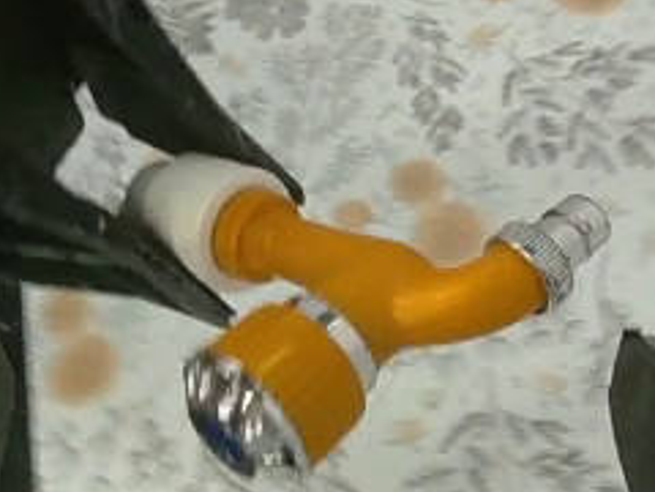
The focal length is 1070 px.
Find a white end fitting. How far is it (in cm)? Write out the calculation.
Pixel: (178, 195)
Edge pixels: (180, 257), (218, 160)
Size in pixels = sqrt((218 - 180)^2 + (257 - 160)^2) = 104 px
Physical size: about 3.1 cm
Depth = focal length * physical size / size in pixels = 1070 * 3.1 / 104 = 31.9 cm
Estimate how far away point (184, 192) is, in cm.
31.2
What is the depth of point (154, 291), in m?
0.32
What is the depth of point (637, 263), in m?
0.51
